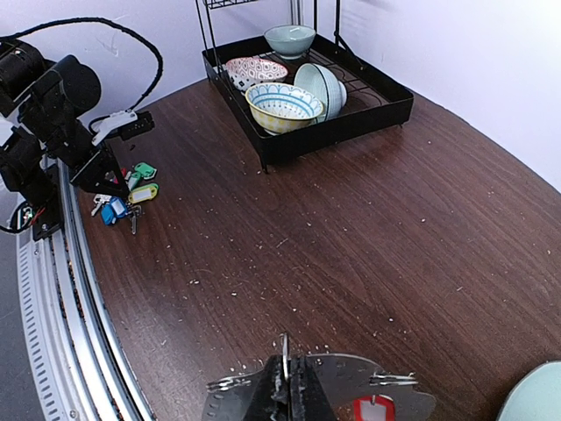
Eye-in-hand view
### For this image, determine the depth of the spot at 141,147. No need to be exact. Spell it out.
Five hundred fourteen millimetres.

### Pick the farther one: the spot at 330,52 or the spot at 503,365.
The spot at 330,52.

### Is distance camera to the spot at 337,68 smaller than 1000 millimetres? Write 1 for yes and 0 for no.
1

### What's the range from the camera to the spot at 445,271? No need to be exact. Spell it out.
Three hundred thirty-one millimetres.

### i need the depth for the spot at 472,37
No need to be exact. Spell it out.
Four hundred eleven millimetres.

